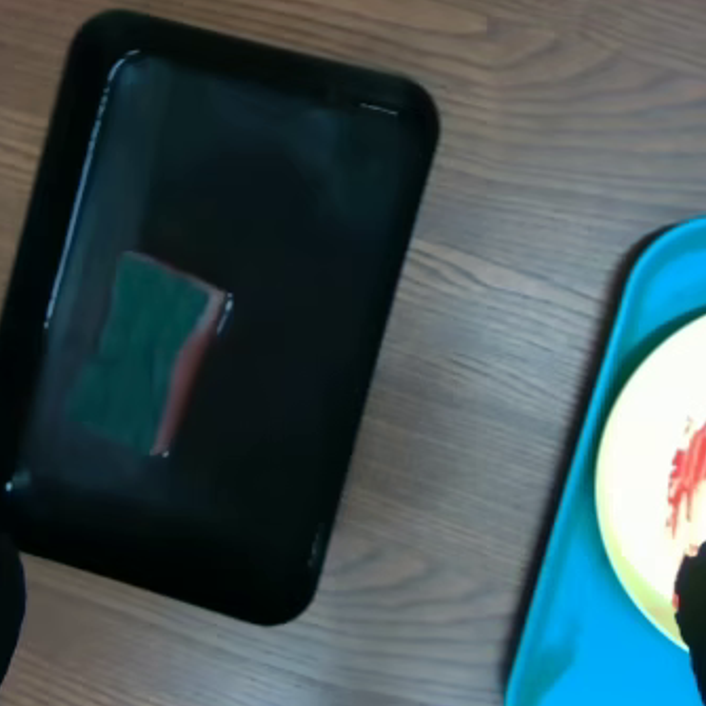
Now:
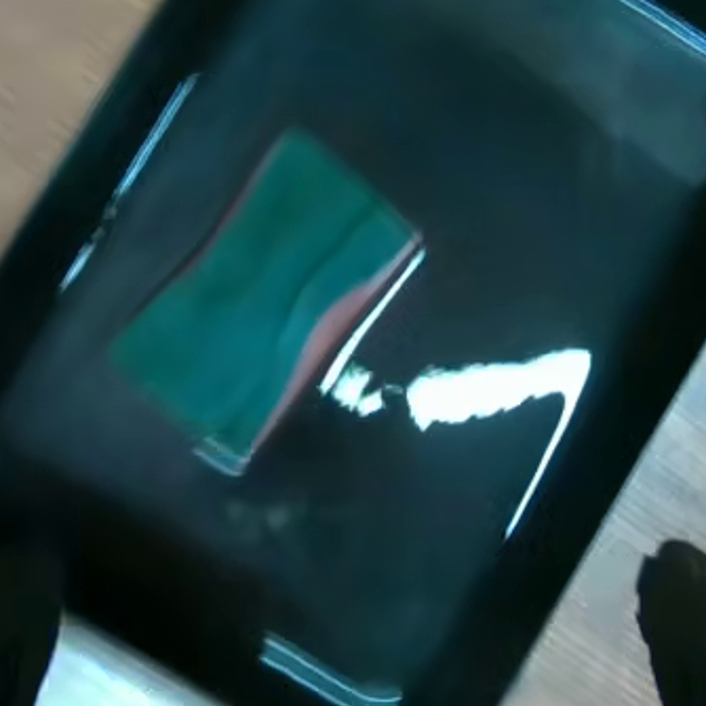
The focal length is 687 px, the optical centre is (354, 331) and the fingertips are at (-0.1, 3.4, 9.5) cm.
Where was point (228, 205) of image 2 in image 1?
[101, 307]
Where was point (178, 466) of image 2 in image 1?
[129, 466]
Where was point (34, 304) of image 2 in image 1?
[20, 394]
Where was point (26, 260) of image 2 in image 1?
out of view
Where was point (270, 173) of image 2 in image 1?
[119, 282]
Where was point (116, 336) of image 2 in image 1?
[65, 400]
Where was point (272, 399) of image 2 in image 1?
[159, 415]
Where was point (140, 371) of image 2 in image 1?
[80, 417]
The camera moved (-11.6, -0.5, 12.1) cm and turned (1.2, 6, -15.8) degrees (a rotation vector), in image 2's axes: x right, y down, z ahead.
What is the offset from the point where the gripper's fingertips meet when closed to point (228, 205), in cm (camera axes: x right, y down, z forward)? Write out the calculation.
In image 1: (101, 307)
Lens distortion: small
Without the rotation = (101, 307) rotated by (-1.2, -6, 15.8) degrees = (32, 239)
Shift in x = 32 - 228 = -196 px
Pixels from centre = 32 - 354 = -322 px
Depth = (focal length * move right - pixels from centre * move ahead) / shift = (687 * (-11.6) - (-322) * 12.1) / (-196) = (-7969.2 - (-3896.2)) / (-196) = -4073 / (-196) = 20.8 cm
Right of the camera = (x - centre x) * depth / focal length = (228 - 354) * 20.8 / 687 = -3.8 cm
Down from the camera = (y - centre y) * depth / focal length = (205 - 331) * 20.8 / 687 = -3.8 cm
From the fingertips = (right, down, depth) - fingertips = (-3.8, -3.8, 20.8) - (-0.1, 3.4, 9.5) = (-3.7, -7.2, 11.3) cm
Between the fingers? no
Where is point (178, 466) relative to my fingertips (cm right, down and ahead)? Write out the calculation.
In image 1: (129, 466)
Lens distortion: small
Without the rotation = (129, 466) rotated by (-1.2, -6, 15.8) degrees = (14, 407)
Shift in x = 14 - 178 = -164 px
Pixels from centre = 14 - 354 = -340 px
Depth = (focal length * move right - pixels from centre * move ahead) / shift = (687 * (-11.6) - (-340) * 12.1) / (-164) = (-7969.2 - (-4114)) / (-164) = -3855.2 / (-164) = 23.5 cm
Right of the camera = (x - centre x) * depth / focal length = (178 - 354) * 23.5 / 687 = -6.0 cm
Down from the camera = (y - centre y) * depth / focal length = (466 - 331) * 23.5 / 687 = 4.6 cm
From the fingertips = (right, down, depth) - fingertips = (-6.0, 4.6, 23.5) - (-0.1, 3.4, 9.5) = (-5.9, 1.2, 14.0) cm
Between the fingers? no
